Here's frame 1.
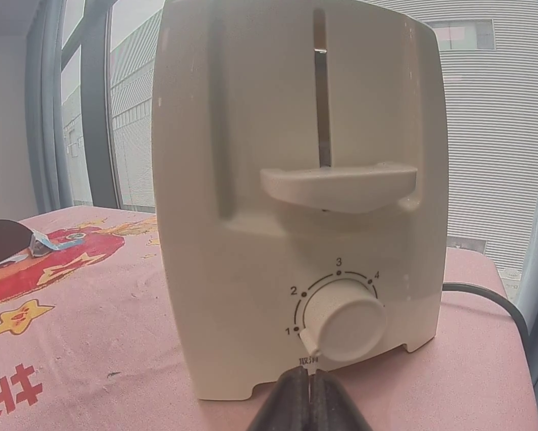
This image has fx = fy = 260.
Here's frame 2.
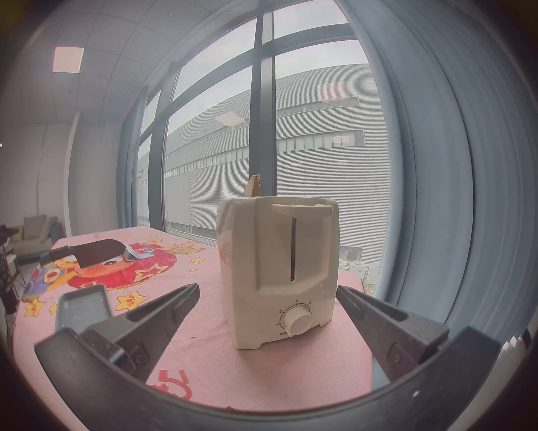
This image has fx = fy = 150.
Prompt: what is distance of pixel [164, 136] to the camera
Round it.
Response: 1.39m

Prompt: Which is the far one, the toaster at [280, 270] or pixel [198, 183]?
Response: pixel [198, 183]

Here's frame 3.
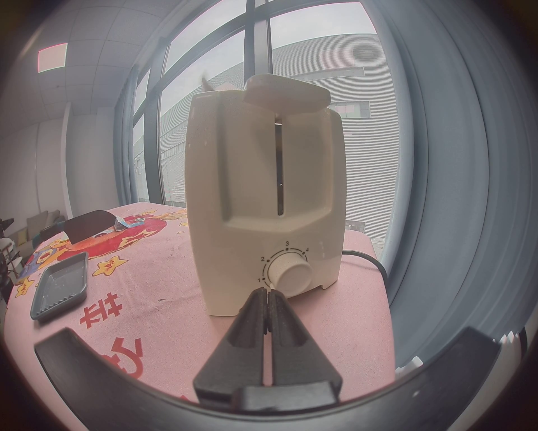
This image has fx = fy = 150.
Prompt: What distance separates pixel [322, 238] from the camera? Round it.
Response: 0.11m

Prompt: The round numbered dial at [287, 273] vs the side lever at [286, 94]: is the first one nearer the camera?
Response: nope

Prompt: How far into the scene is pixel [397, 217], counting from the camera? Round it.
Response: 0.33m

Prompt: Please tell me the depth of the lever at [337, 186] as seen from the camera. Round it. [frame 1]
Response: 0.07m

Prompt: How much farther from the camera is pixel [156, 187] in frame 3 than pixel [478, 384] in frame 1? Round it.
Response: 1.31m

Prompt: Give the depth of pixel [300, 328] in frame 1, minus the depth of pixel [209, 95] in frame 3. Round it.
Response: 0.03m

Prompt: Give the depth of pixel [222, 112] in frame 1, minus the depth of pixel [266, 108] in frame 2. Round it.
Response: -0.57m

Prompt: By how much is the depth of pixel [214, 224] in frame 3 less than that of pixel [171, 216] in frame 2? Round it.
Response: 1.33m

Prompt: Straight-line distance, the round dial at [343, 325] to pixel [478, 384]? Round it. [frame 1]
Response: 0.08m

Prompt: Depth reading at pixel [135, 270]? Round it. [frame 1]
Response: 0.26m

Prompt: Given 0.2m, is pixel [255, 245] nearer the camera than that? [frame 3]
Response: yep

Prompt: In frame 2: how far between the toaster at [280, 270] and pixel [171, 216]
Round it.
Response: 1.67m

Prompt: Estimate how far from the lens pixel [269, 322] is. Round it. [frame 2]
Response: 0.12m

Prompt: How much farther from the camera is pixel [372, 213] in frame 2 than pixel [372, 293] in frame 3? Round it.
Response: 0.41m

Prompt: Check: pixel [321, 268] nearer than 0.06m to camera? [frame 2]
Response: nope

